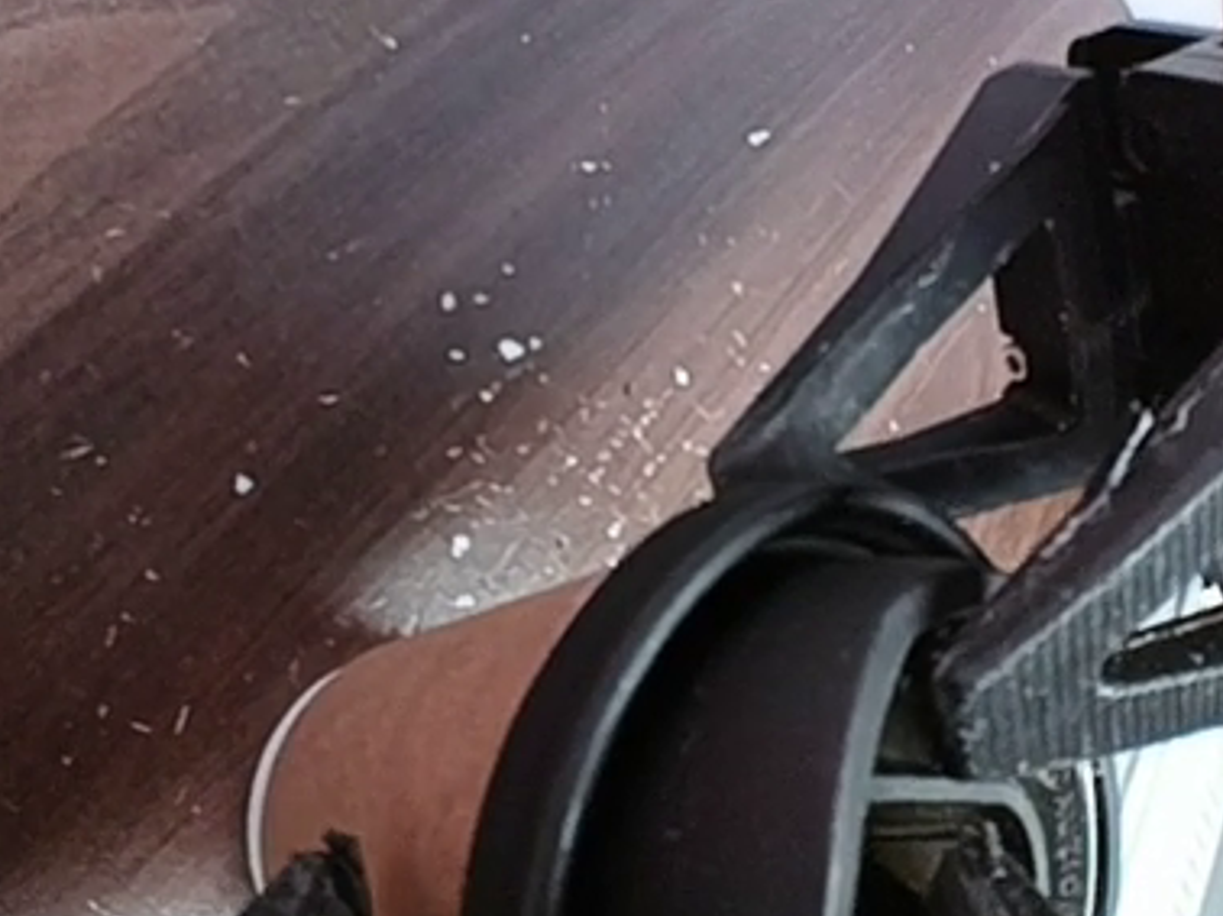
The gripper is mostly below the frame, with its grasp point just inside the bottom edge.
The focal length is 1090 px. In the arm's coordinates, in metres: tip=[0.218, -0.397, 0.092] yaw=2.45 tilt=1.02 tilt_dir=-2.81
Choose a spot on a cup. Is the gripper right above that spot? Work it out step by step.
Cup: pixel (386, 752)
Going straight down, the gripper lands at: (646, 904)
Offset right in the picture ≈ -0.012 m
Offset up in the picture ≈ 0.015 m
Picture right, in the arm's axes = (cos(yaw), sin(yaw)) = (cos(2.45), sin(2.45)) = (-0.770, 0.638)
Picture up, in the arm's axes = (-sin(yaw), cos(yaw)) = (-0.638, -0.770)
Move = offset right · picture right + offset up · picture up = -0.012 · (-0.770, 0.638) + 0.015 · (-0.638, -0.770) = (0.000, -0.019) m
New position = tip + move = (0.218, -0.397) + (0.000, -0.019) = (0.218, -0.416) m
Distance to move = √(0.000² + (-0.019)²) = 0.019 m
Lined up (within 0.02 m)? 0.019 < 0.02, so yes
